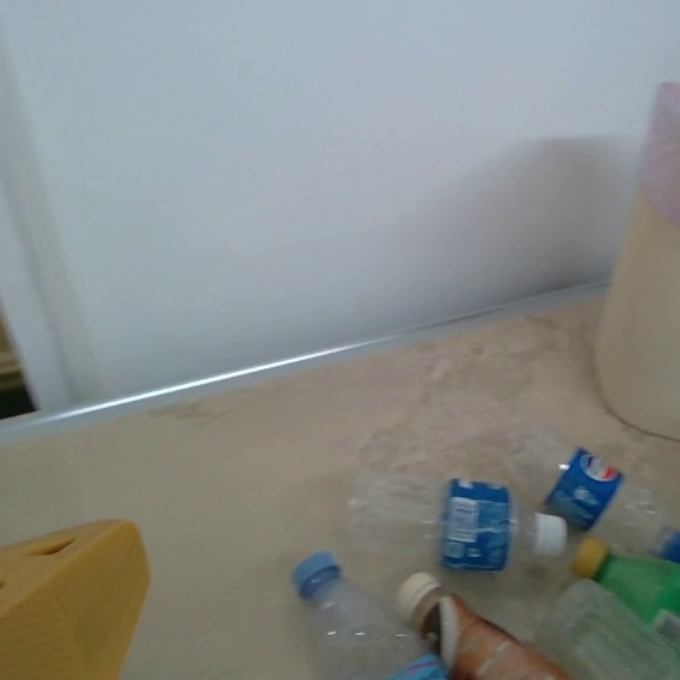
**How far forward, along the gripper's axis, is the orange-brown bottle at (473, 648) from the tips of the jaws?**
147 millimeters

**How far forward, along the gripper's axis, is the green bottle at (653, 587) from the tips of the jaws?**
187 millimeters

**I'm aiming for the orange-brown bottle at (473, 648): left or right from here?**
Right

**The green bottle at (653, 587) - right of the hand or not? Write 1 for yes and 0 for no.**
1

